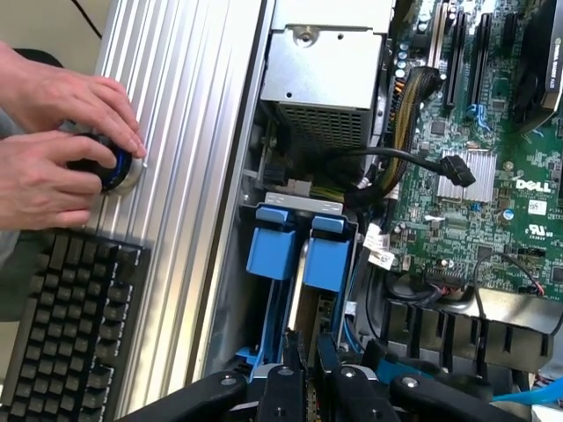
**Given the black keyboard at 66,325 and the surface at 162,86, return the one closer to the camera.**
The black keyboard at 66,325.

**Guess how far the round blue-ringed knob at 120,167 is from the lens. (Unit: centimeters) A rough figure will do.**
38 centimetres.

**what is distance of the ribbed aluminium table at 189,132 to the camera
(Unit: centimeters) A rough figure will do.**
40 centimetres.

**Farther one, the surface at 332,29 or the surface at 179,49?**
The surface at 179,49.

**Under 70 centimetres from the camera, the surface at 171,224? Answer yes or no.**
Yes.

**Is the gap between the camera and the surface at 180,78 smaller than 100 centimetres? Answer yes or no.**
Yes.

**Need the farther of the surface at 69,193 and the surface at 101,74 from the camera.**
The surface at 101,74.

